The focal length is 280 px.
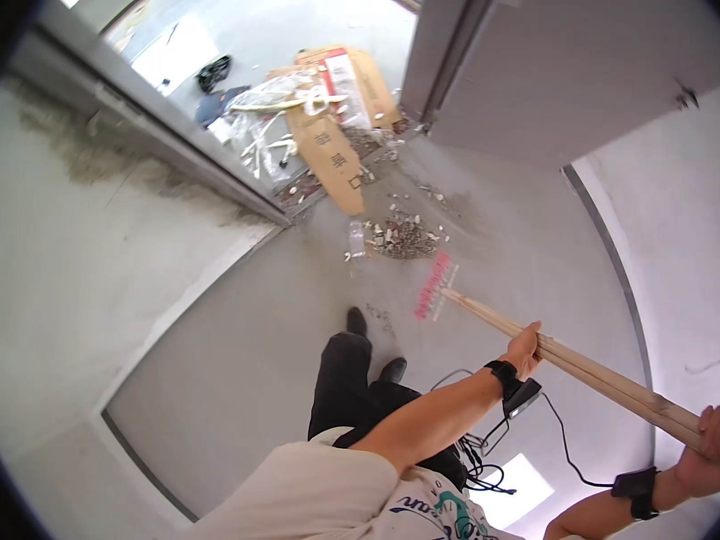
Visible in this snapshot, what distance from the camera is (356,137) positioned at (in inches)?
49.27

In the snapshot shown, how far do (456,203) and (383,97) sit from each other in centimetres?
69.4

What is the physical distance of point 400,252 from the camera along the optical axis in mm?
1266

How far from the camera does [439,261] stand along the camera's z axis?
1.167m

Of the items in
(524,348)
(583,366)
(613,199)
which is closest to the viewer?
(583,366)

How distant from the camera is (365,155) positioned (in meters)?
1.265

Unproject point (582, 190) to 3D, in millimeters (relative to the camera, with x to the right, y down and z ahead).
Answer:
(1306, -471, 1193)

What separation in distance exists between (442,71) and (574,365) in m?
1.037

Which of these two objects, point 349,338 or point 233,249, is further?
point 233,249

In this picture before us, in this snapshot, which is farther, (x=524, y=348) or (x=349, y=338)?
(x=349, y=338)

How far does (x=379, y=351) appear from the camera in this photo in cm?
128.4

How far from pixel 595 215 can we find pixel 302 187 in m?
1.704

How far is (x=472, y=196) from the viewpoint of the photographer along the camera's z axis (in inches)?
50.32

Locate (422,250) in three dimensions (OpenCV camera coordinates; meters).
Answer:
(0.290, -0.091, 1.269)

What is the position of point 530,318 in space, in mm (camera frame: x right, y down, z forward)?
(1020, 294, 1424)

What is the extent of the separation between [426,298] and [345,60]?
4.575 feet

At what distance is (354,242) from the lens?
4.127 feet

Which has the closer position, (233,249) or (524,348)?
(524,348)

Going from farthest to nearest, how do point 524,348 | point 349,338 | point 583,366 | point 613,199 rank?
point 613,199
point 349,338
point 524,348
point 583,366

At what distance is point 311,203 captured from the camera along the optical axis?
1.276m

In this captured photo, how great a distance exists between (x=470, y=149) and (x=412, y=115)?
0.336 metres

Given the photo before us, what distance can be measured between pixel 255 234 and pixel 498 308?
128.9 centimetres

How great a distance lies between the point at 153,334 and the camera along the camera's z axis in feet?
3.554
